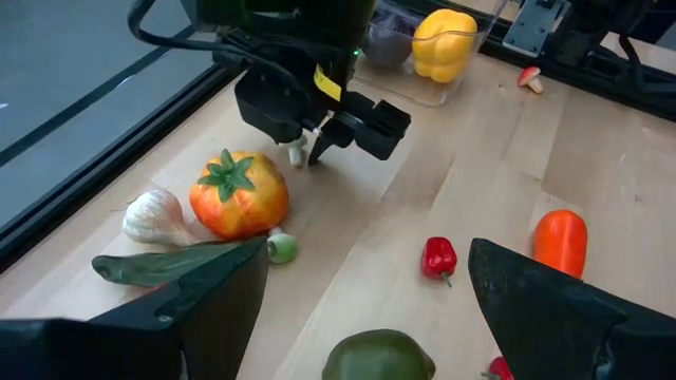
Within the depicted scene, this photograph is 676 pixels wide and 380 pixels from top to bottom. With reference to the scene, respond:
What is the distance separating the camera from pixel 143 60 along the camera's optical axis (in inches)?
68.82

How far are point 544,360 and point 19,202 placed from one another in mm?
1745

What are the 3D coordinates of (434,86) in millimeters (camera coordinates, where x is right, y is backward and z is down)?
(119, -434, -137)

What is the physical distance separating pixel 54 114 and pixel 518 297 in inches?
78.38

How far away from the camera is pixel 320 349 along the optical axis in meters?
0.266

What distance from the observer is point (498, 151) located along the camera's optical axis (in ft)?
1.278

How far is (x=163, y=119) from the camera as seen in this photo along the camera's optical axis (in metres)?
0.369

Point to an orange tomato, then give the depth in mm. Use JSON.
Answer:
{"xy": [238, 195], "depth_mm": 270}

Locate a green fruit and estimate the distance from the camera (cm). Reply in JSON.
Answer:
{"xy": [379, 354], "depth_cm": 22.5}

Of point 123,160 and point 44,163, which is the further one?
point 44,163

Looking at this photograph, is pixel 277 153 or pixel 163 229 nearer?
pixel 163 229

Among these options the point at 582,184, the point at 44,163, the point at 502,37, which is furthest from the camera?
the point at 44,163

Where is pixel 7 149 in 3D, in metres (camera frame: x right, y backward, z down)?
(-1.382, -1.404, -0.185)

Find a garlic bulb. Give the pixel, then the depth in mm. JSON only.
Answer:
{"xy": [153, 215], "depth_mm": 279}

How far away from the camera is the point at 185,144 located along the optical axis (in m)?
0.372

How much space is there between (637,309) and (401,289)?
0.241 m

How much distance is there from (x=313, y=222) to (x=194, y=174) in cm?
13.4

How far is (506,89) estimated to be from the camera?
1.484 ft

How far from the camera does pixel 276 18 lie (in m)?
0.224

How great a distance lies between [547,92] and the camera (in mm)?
454
